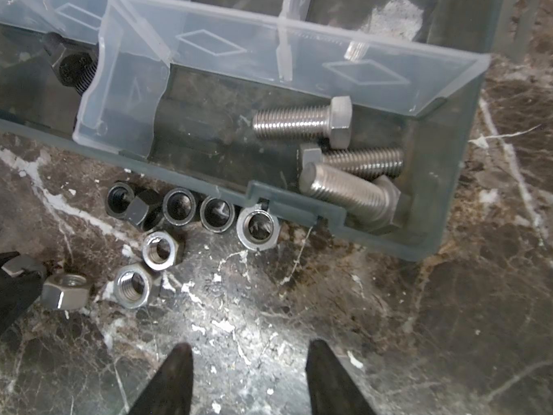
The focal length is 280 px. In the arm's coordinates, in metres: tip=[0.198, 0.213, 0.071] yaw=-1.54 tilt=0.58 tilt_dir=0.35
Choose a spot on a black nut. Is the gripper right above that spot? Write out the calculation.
Black nut: pixel (144, 210)
Going straight down, the gripper lands at: (269, 303)
Offset right in the picture ≈ -0.066 m
Offset up in the picture ≈ 0.049 m
Picture right, in the arm's axes = (cos(yaw), sin(yaw)) = (cos(-1.54), sin(-1.54)) = (0.031, -1.000)
Picture up, in the arm's axes = (-sin(yaw), cos(yaw)) = (1.000, 0.031)
Move = offset right · picture right + offset up · picture up = -0.066 · (0.031, -1.000) + 0.049 · (1.000, 0.031) = (0.047, 0.068) m
Target = tip + move = (0.198, 0.213) + (0.047, 0.068) = (0.245, 0.281) m
Length of the move = √(0.047² + 0.068²) = 0.083 m
Lined up (within 0.02 m)? 0.083 ≥ 0.02, so no
